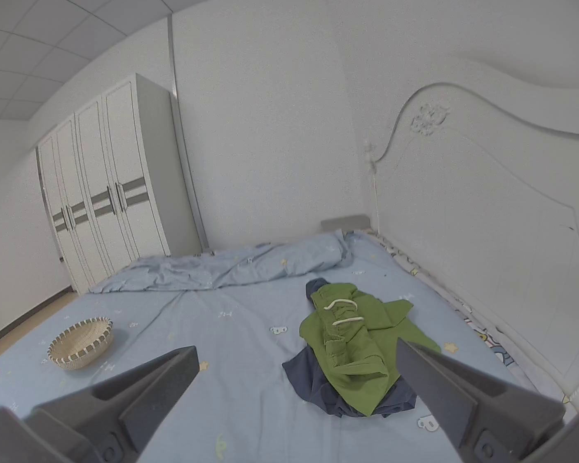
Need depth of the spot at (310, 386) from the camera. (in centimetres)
Approximately 36.3 cm.

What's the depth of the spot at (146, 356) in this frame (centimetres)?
Roughly 50.9 cm.

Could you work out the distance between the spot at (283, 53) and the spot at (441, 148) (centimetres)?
They're about 178.0 cm apart.

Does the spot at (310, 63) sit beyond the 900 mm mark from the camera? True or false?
True

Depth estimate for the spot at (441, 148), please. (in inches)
That's 20.7 in.

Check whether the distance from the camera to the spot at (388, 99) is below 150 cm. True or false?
True

